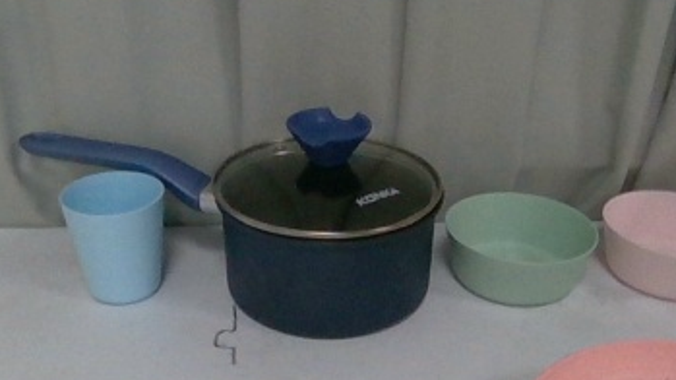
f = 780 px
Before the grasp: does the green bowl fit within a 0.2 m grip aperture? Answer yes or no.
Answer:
Yes
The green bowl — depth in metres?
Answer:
0.653 m
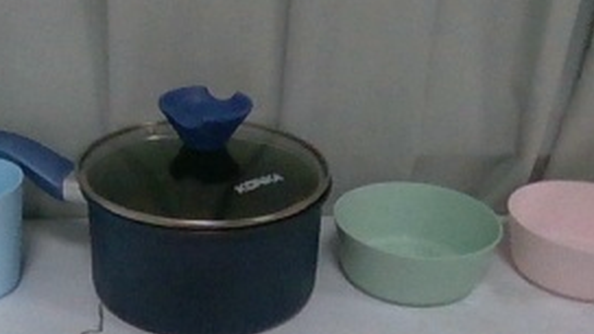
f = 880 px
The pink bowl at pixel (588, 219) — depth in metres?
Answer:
0.674 m
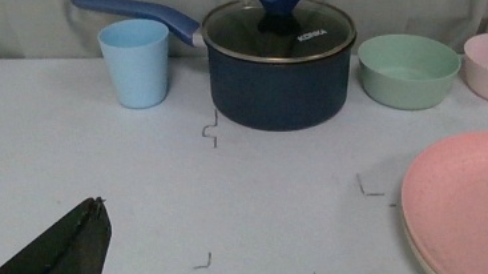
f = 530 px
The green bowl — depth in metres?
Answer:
0.672 m
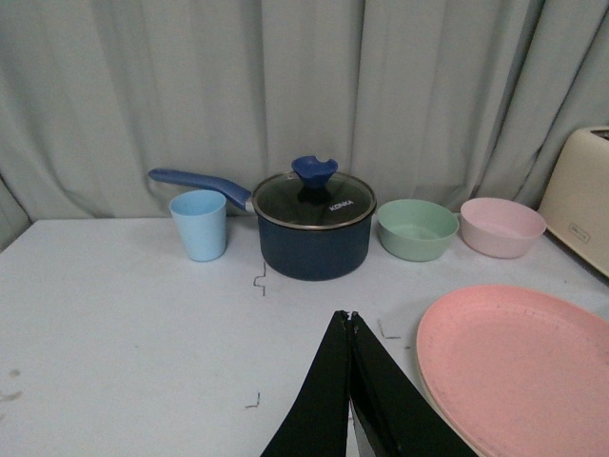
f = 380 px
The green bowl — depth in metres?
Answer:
0.608 m
